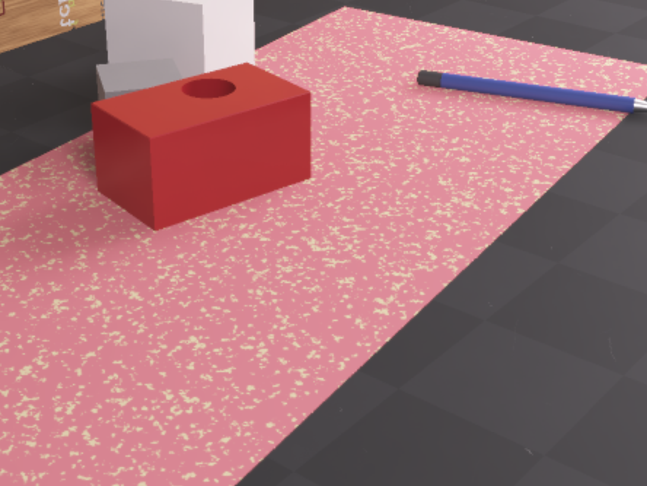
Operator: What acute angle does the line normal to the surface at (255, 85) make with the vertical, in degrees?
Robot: 0 deg
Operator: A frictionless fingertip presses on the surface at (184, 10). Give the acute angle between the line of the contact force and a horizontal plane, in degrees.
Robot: 1 deg
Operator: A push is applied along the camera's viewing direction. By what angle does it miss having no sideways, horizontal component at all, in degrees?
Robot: 61 deg
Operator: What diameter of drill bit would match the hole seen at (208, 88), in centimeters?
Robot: 3 cm
